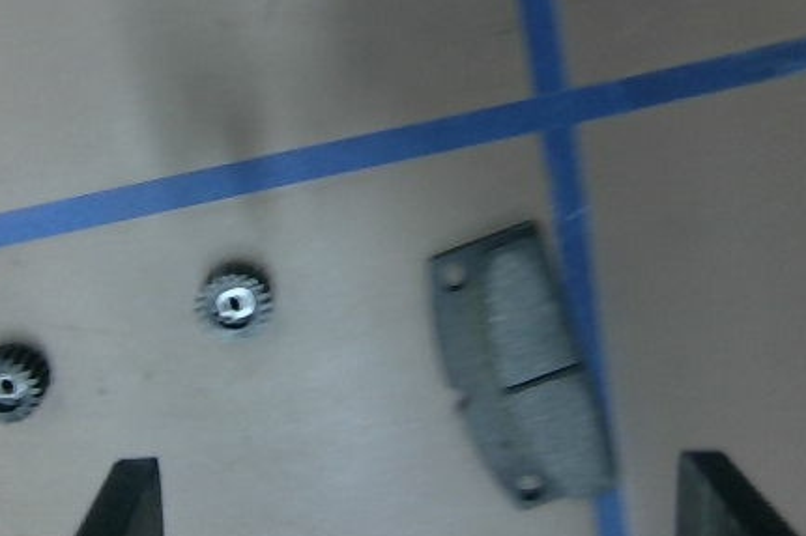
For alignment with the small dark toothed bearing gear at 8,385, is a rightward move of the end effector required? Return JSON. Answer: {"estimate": false}
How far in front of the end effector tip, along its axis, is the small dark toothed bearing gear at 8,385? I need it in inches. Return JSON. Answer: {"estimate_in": 3.9}
